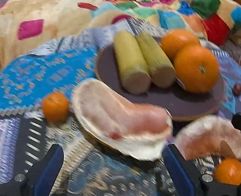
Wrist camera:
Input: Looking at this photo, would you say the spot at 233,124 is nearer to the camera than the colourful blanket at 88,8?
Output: Yes.
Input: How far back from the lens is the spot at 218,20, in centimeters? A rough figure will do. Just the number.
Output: 51
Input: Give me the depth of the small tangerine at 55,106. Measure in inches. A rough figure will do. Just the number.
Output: 6
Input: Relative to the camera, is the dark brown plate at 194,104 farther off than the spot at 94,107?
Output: Yes.
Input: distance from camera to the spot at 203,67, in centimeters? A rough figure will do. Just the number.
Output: 16
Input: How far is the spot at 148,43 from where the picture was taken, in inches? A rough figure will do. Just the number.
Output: 8
